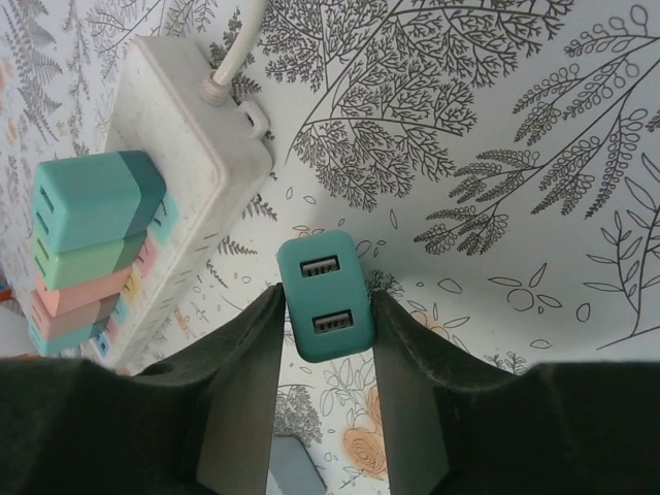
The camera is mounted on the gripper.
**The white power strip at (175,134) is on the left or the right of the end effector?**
Left, that's it.

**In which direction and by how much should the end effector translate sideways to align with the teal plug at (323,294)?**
Maybe 1 millimetre to the left.

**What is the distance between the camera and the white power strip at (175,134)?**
171 millimetres, roughly.

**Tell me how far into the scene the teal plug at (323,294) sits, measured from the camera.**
Depth: 132 millimetres.

